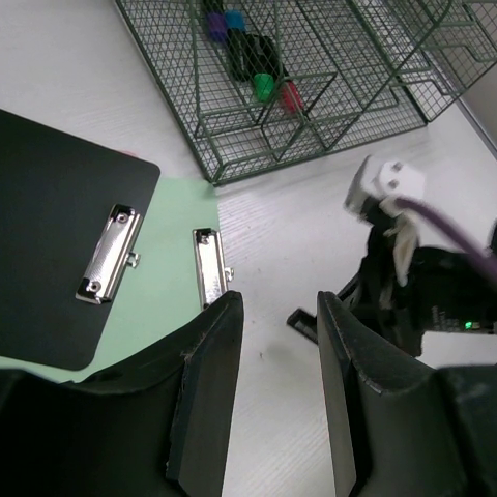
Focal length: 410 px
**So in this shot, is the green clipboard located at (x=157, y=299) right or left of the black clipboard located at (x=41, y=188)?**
Right.

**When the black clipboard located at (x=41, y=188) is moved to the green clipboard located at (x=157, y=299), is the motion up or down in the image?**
Down.

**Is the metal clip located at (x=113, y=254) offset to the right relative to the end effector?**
No.

